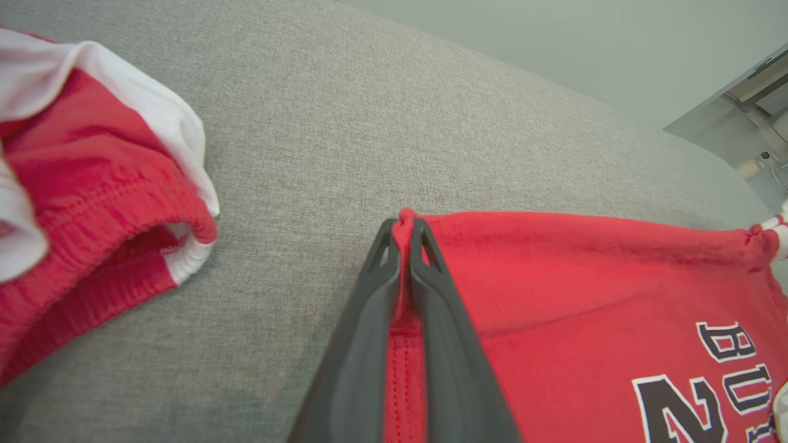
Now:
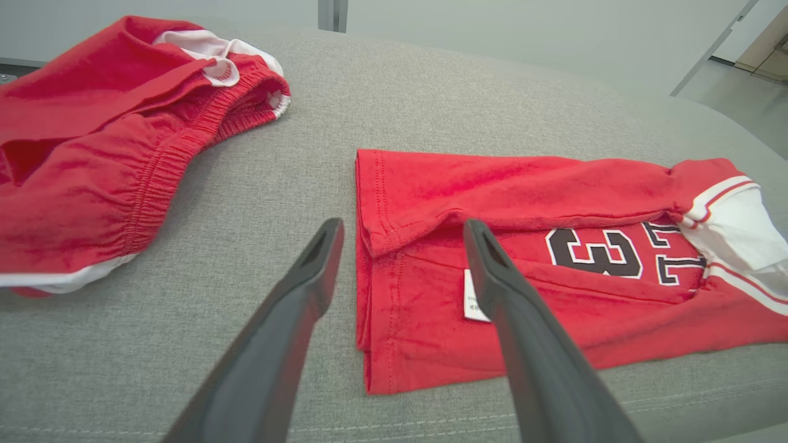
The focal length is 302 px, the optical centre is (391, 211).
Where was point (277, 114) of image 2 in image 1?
[181, 278]
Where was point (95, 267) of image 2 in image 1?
out of view
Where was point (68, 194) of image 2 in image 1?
out of view
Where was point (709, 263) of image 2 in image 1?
out of view
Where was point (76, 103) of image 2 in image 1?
out of view
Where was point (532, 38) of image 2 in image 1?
[554, 35]
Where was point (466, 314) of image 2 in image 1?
out of view
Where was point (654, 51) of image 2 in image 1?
[670, 76]
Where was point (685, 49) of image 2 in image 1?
[700, 79]
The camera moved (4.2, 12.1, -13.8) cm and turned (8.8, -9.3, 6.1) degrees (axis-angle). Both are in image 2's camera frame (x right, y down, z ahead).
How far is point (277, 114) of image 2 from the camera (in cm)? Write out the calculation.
Same point in image 1: (181, 278)
Lens distortion: small
Corrected for the turn = (181, 278) rotated by (-8.8, 9.3, -6.1) degrees = (249, 339)
Shift in y = 339 - 114 = 225 px
Pixels from centre = 339 - 211 = 128 px
Depth = (focal length * move down - pixels from centre * move ahead) / shift = (302 * 12.1 - 128 * (-13.8)) / 225 = (3654.2 - (-1766.4)) / 225 = 5420.6 / 225 = 24.1 cm
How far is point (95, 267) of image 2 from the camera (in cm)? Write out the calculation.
Same point in image 1: out of view, so can't triangulate
Depth: about 14.4 cm
